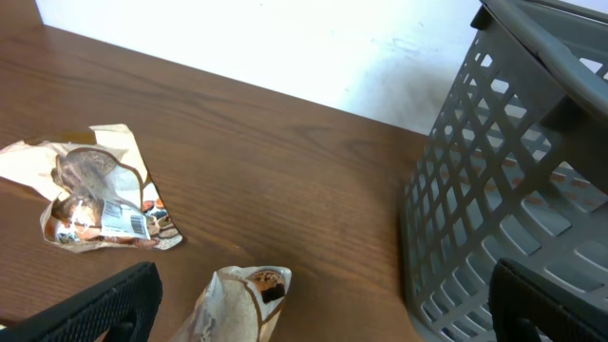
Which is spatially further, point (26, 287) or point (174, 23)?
point (174, 23)

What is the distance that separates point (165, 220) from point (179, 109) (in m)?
0.221

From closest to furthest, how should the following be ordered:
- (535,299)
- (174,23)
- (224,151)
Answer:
(535,299), (224,151), (174,23)

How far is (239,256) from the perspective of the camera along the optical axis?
343mm

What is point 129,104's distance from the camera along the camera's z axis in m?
0.476

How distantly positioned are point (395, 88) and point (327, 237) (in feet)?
1.079

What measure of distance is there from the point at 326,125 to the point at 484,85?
330mm

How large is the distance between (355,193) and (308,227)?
10.3 cm

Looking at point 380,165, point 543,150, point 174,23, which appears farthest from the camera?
point 174,23

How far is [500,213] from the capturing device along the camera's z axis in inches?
7.83

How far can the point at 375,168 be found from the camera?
508 mm

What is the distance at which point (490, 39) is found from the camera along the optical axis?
0.254 meters

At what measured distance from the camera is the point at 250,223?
376mm

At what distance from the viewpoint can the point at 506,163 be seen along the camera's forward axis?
0.688 ft

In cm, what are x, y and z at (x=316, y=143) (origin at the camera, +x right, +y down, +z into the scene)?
(1.8, -4.6, 51.6)

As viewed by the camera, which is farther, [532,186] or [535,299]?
[532,186]

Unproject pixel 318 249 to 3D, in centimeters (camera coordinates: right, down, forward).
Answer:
(1.5, 9.4, 37.4)

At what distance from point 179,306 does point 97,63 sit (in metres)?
0.470

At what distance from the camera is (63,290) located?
0.278m

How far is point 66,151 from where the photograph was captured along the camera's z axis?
1.064 ft

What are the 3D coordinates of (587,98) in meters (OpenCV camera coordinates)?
(0.118, -0.031, 0.128)

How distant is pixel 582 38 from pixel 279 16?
408mm

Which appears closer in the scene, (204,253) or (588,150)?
(588,150)
